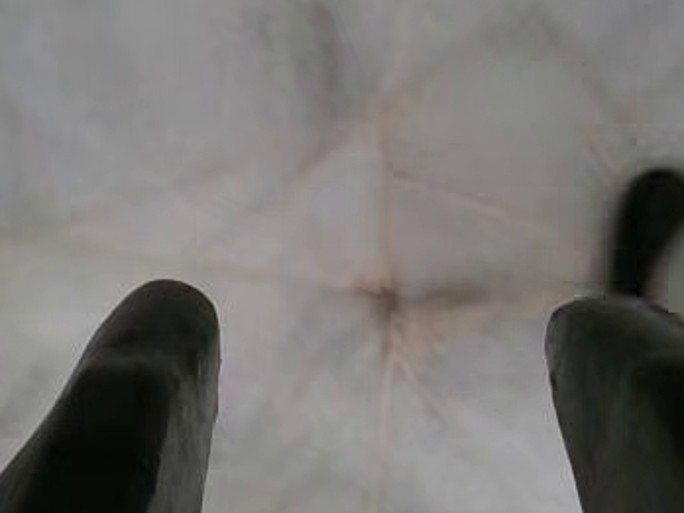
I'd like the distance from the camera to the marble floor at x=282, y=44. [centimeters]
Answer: Maybe 63.1 cm.
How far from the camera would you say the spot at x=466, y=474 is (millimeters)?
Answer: About 657 mm.
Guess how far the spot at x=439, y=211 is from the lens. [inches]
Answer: It's roughly 24.7 in from the lens.
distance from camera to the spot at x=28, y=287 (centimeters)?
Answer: That's 71.4 cm.
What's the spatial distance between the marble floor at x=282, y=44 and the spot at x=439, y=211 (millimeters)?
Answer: 180 mm
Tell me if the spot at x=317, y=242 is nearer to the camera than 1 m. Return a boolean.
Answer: true
